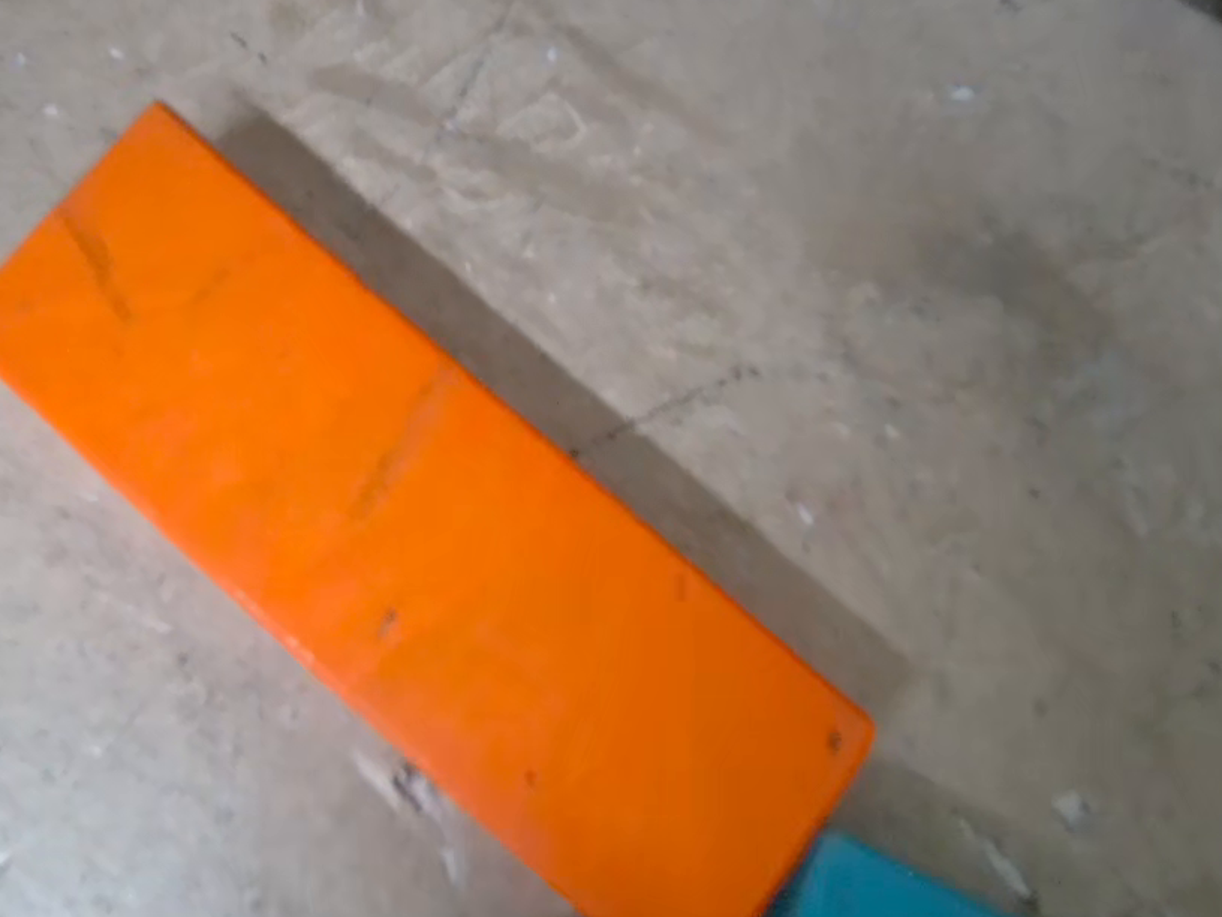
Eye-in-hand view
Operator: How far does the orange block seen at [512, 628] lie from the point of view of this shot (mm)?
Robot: approx. 91 millimeters
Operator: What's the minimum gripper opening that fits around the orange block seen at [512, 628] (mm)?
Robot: approx. 28 millimeters
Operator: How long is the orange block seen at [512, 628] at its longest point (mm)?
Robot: approx. 88 millimeters
